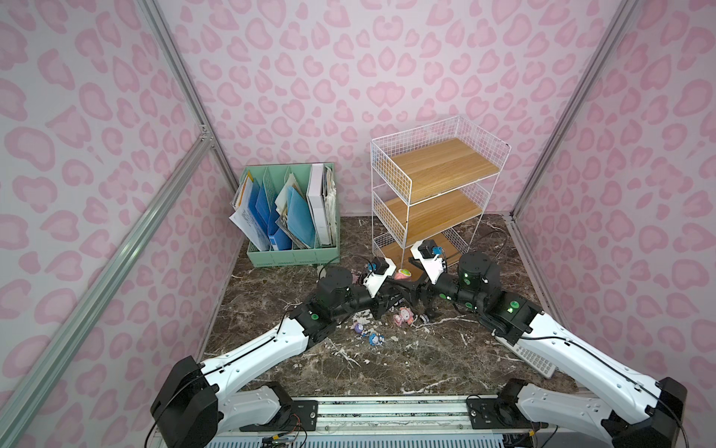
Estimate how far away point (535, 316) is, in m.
0.498
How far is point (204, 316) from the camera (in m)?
0.963
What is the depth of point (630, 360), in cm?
74.7
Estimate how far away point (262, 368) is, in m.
0.488
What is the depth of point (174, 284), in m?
0.822
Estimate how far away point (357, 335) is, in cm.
89.3
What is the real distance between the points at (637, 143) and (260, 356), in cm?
101.5
